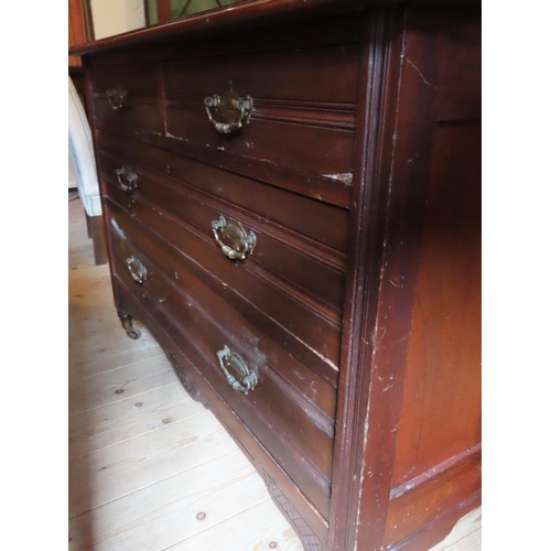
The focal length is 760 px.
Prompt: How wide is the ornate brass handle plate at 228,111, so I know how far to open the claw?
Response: 9 centimeters.

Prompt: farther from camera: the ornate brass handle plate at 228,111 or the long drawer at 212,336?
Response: The long drawer.

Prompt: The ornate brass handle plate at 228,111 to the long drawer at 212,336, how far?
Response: 55 centimeters.

